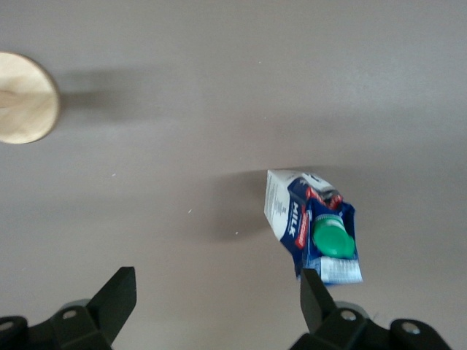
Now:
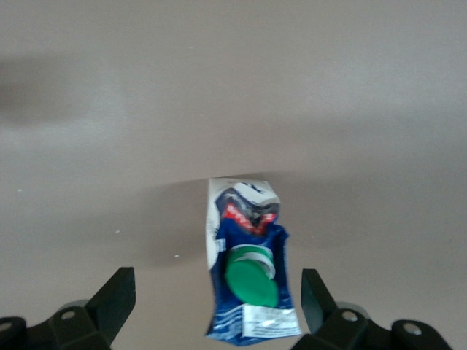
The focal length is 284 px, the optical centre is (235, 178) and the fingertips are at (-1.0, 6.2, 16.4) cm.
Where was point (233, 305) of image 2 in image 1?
[315, 256]
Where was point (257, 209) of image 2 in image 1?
[320, 193]
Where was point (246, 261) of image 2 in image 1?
[329, 225]
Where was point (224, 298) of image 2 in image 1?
[311, 251]
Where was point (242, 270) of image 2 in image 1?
[327, 231]
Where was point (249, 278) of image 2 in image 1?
[331, 237]
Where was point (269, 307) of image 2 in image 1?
[342, 258]
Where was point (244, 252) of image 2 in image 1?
[328, 219]
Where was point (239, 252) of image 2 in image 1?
[324, 219]
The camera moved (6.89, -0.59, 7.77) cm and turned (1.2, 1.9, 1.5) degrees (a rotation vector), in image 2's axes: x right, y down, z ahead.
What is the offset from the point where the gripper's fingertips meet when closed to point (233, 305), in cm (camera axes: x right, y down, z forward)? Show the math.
Match in image 1: (315, 256)
Lens distortion: small
Corrected for the turn = (315, 256) rotated by (-1.2, -1.9, -1.5) degrees = (307, 260)
Shift in x = 307 - 233 = 74 px
Pixels from centre = 307 - 235 = 72 px
Depth = (focal length * move right - pixels from centre * move ahead) / shift = (284 * 6.89 - 72 * 7.77) / 74 = (1956.76 - 559.44) / 74 = 1397.32 / 74 = 18.9 cm
Right of the camera = (x - centre x) * depth / focal length = (233 - 235) * 18.9 / 284 = -0.1 cm
Down from the camera = (y - centre y) * depth / focal length = (305 - 178) * 18.9 / 284 = 8.5 cm
From the fingertips = (right, down, depth) - fingertips = (-0.1, 8.5, 18.9) - (-1.0, 6.2, 16.4) = (0.9, 2.3, 2.5) cm
Would closing now pinch that exact spot? no
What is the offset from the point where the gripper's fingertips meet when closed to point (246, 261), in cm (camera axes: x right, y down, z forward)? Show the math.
Match in image 1: (329, 225)
Lens distortion: small
Corrected for the turn = (329, 225) rotated by (-1.2, -1.9, -1.5) degrees = (320, 228)
Shift in x = 320 - 246 = 74 px
Pixels from centre = 320 - 235 = 85 px
Depth = (focal length * move right - pixels from centre * move ahead) / shift = (284 * 6.89 - 85 * 7.77) / 74 = (1956.76 - 660.45) / 74 = 1296.31 / 74 = 17.5 cm
Right of the camera = (x - centre x) * depth / focal length = (246 - 235) * 17.5 / 284 = 0.7 cm
Down from the camera = (y - centre y) * depth / focal length = (261 - 178) * 17.5 / 284 = 5.1 cm
From the fingertips = (right, down, depth) - fingertips = (0.7, 5.1, 17.5) - (-1.0, 6.2, 16.4) = (1.7, -1.1, 1.1) cm
Would closing now pinch that exact spot? maybe
